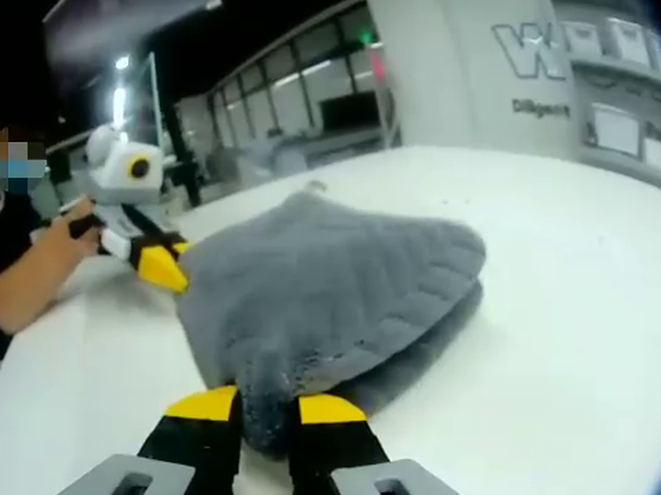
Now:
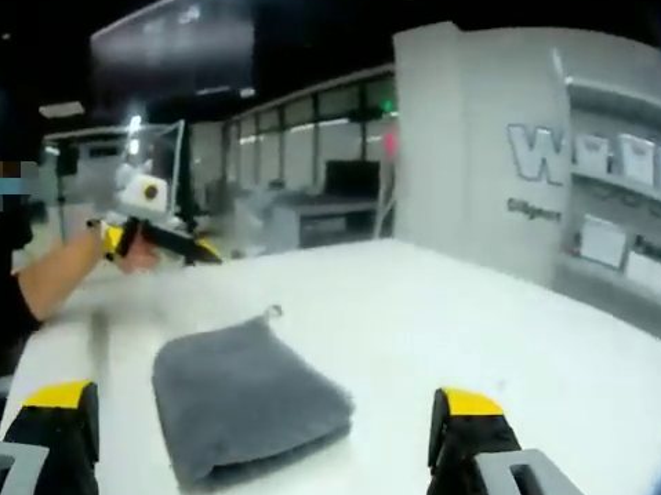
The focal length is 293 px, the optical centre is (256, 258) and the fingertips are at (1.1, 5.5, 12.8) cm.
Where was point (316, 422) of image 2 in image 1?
[452, 277]
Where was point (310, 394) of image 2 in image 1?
[421, 237]
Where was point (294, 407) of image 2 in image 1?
[409, 259]
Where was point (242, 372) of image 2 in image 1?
[304, 241]
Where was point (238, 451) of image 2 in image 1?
[336, 356]
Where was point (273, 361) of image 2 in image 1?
[344, 221]
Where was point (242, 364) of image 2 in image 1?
[301, 234]
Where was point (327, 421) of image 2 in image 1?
[463, 270]
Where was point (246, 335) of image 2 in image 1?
[293, 210]
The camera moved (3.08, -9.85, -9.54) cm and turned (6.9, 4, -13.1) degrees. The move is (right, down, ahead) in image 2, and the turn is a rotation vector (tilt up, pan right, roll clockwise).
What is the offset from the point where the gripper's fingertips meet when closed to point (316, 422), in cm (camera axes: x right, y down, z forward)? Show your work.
In image 1: (452, 277)
Lens distortion: too large to triangulate
Depth ≈ 22.2 cm
Right of the camera ≈ 5.2 cm
Down from the camera ≈ 14.3 cm
Offset = (right, down, depth) - fingertips = (5.2, 14.3, 22.2) - (1.1, 5.5, 12.8) = (4.1, 8.8, 9.4) cm
Between the fingers? no
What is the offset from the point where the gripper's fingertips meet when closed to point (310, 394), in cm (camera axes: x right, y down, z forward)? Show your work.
In image 1: (421, 237)
Lens distortion: too large to triangulate
Depth ≈ 24.4 cm
Right of the camera ≈ 4.9 cm
Down from the camera ≈ 12.5 cm
Offset = (right, down, depth) - fingertips = (4.9, 12.5, 24.4) - (1.1, 5.5, 12.8) = (3.8, 7.0, 11.6) cm
Between the fingers? no
